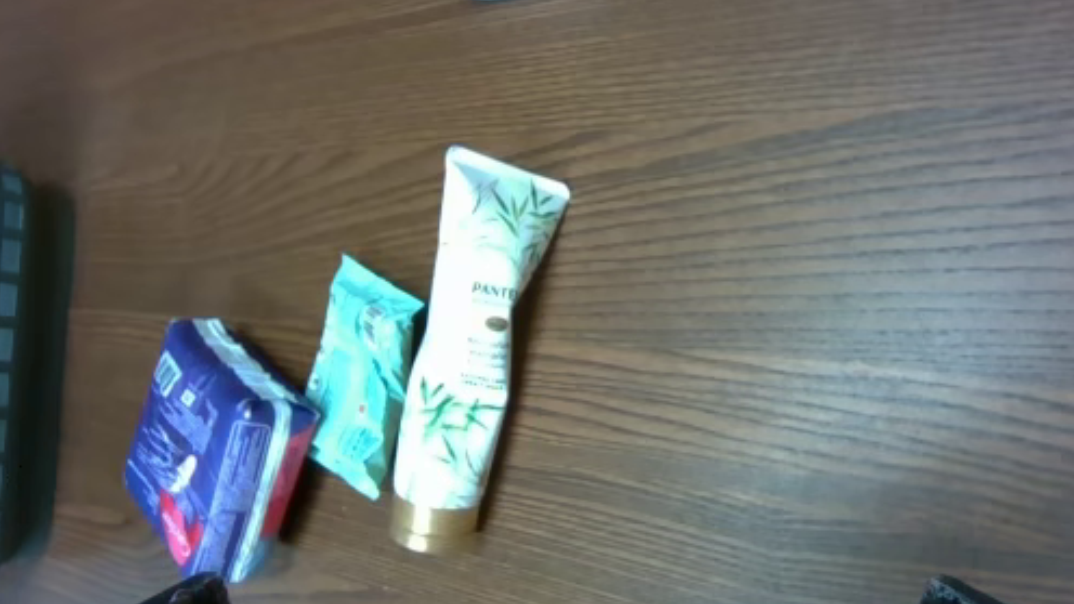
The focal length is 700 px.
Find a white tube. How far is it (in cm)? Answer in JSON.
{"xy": [501, 204], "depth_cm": 36.6}
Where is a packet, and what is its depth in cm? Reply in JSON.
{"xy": [356, 384], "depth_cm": 42.5}
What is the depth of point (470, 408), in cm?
37.3
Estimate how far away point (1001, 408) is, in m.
0.298
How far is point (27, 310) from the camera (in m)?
0.580
